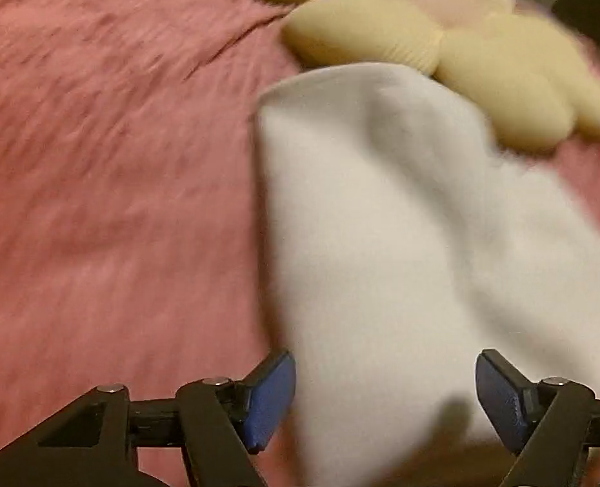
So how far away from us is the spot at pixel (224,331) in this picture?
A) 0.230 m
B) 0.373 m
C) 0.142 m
A
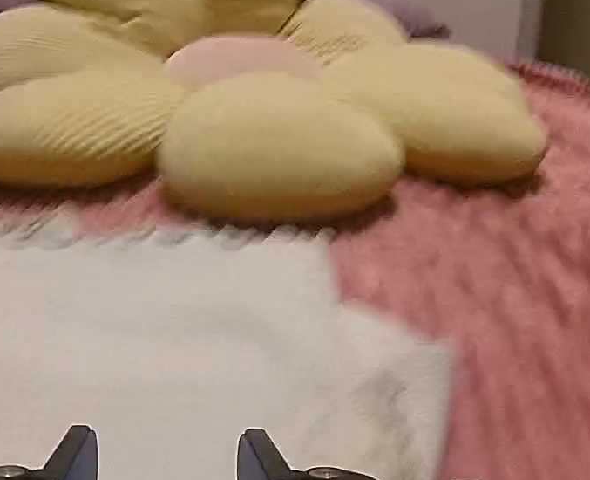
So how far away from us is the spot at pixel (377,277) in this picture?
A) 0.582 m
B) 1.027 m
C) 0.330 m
C
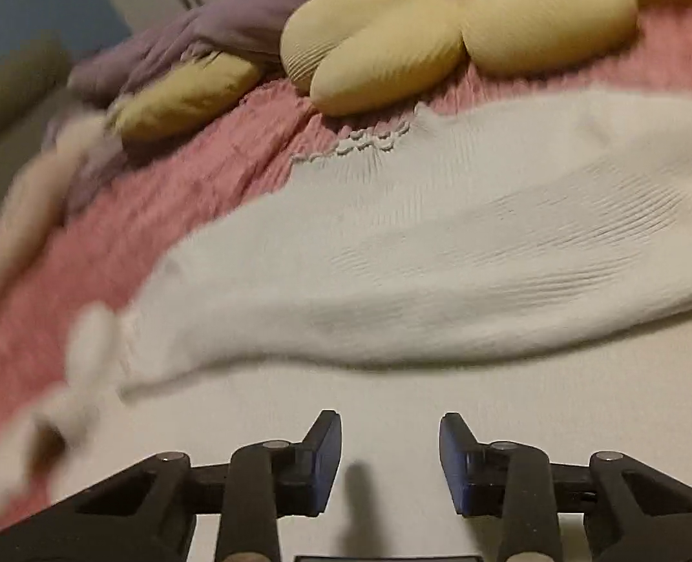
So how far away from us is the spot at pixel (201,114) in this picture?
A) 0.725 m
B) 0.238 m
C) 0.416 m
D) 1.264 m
A
